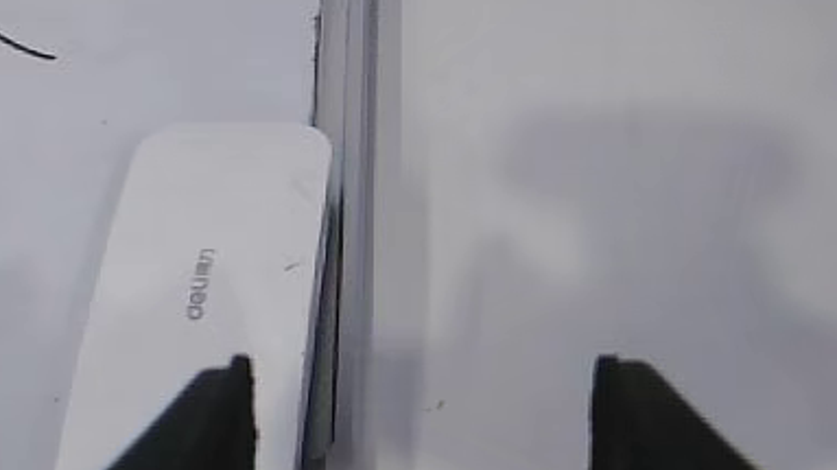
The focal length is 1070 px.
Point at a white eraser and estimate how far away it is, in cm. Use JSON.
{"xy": [215, 250], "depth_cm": 30.1}
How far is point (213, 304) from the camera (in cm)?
29.0
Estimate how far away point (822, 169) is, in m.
0.36
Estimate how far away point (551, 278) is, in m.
0.34
